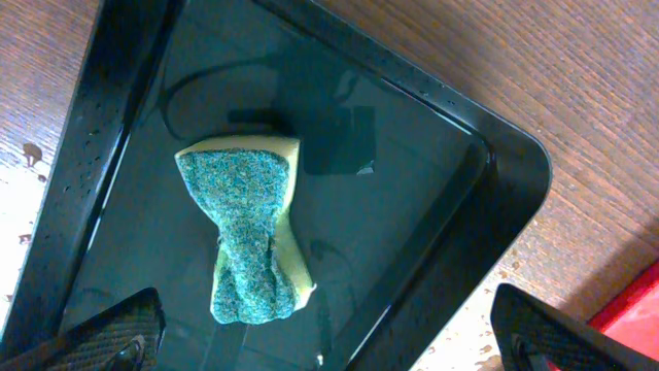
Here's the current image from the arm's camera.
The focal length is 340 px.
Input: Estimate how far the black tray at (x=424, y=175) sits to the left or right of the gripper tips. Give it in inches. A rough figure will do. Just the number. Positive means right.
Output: +2
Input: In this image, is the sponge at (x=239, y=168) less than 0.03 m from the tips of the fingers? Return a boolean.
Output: false
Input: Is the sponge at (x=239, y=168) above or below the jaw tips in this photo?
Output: above
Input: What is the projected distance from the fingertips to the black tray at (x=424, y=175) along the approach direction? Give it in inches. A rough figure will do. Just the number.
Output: 4
